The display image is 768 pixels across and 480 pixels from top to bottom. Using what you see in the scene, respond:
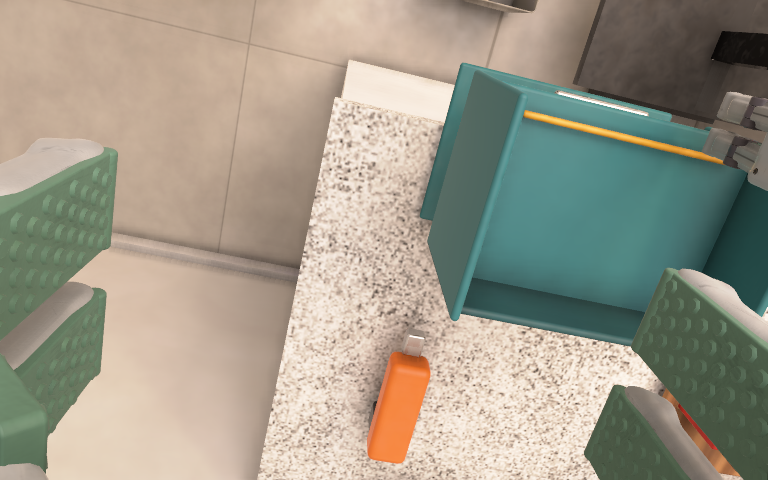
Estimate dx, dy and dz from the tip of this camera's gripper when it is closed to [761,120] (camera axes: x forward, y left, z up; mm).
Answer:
(286, -264, 100)

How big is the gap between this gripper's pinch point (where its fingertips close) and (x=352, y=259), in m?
0.632

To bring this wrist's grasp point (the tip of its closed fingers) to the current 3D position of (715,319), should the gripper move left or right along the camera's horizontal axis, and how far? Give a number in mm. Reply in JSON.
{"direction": "right", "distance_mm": 62}

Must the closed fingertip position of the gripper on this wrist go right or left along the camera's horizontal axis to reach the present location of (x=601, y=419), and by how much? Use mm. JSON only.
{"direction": "right", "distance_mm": 51}

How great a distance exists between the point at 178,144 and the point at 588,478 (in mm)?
1247

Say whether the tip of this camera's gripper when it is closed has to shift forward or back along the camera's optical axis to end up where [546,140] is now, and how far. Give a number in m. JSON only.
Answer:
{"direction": "forward", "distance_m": 0.398}

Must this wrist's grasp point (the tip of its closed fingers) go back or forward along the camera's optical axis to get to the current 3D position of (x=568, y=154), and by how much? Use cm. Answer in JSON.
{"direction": "forward", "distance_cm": 40.3}

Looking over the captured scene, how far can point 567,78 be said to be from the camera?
1.554m

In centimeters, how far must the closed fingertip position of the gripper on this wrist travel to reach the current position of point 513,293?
44.8

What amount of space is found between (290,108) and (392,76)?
0.328m

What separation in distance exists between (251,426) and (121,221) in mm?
831

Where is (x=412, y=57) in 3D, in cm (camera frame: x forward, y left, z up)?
(151.9, -7.3, 46.5)

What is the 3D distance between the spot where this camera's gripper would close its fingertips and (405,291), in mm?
653

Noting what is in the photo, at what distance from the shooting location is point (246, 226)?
5.460 ft

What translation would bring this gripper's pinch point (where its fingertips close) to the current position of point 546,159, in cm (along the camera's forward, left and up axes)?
(40.4, -14.6, 8.9)

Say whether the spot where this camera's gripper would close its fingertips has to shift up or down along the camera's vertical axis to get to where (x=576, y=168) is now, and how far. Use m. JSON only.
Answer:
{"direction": "up", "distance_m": 0.081}

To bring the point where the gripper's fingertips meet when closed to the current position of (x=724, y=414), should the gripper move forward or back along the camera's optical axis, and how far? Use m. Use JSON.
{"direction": "back", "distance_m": 0.026}

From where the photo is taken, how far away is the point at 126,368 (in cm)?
116.1

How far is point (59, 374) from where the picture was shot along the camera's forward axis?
0.108 meters

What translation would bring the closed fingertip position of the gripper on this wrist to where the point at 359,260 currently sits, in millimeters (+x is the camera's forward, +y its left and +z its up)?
(632, 30, -9)
